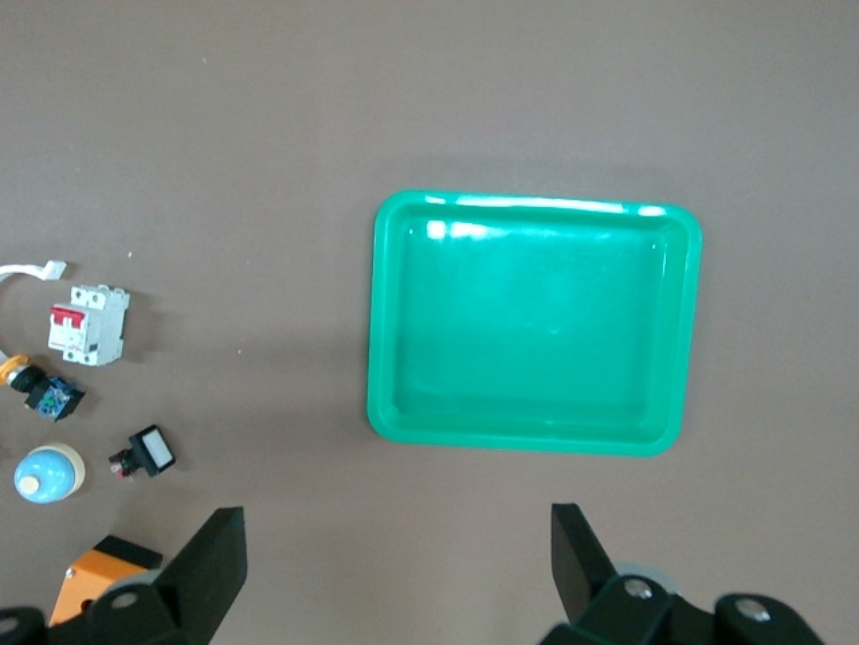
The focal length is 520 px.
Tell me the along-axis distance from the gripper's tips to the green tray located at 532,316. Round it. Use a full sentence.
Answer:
Depth-wise, along the approach, the green tray located at 532,316 lies in front of the fingers by 16 in.
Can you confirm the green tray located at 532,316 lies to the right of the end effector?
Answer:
Yes.
